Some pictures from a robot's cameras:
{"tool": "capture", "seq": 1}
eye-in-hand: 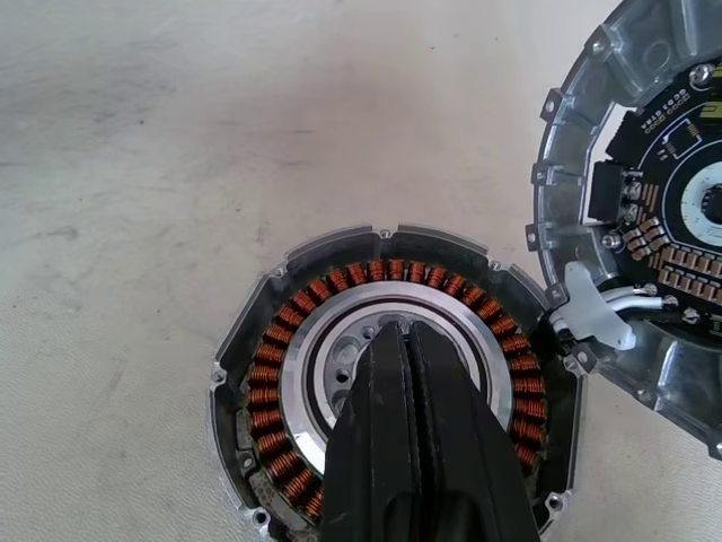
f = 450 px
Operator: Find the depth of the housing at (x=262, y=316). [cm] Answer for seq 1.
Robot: Approx. 12.6 centimetres
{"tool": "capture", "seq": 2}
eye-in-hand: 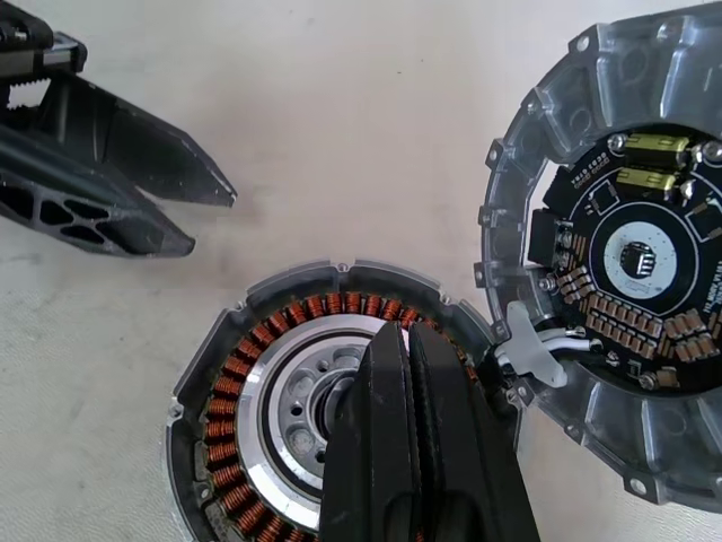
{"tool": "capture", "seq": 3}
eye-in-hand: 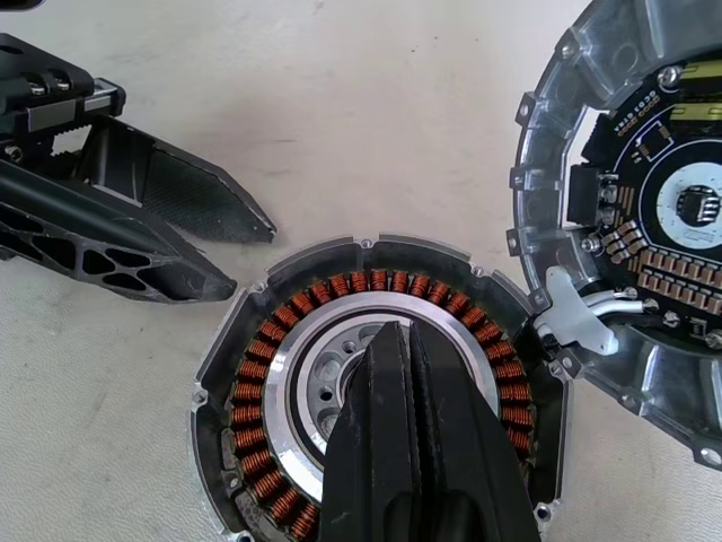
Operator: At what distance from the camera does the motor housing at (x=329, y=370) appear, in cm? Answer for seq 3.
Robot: Approx. 11.7 centimetres
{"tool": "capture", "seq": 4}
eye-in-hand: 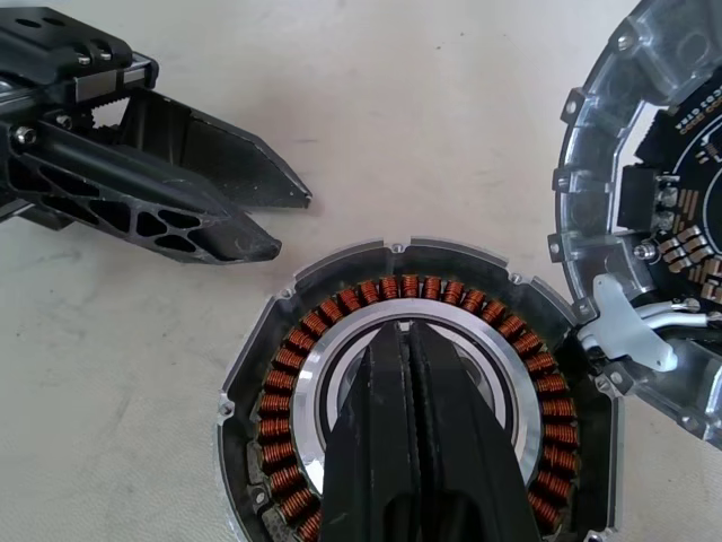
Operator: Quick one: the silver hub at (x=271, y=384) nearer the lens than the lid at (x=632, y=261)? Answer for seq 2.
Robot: No
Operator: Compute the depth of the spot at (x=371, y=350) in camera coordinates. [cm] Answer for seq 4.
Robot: Approx. 8.4 centimetres
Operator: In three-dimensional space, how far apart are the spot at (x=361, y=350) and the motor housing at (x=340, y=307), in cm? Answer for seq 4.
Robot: Approx. 1.6 centimetres
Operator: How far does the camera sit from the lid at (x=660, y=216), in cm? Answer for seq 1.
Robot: Approx. 9.4 centimetres
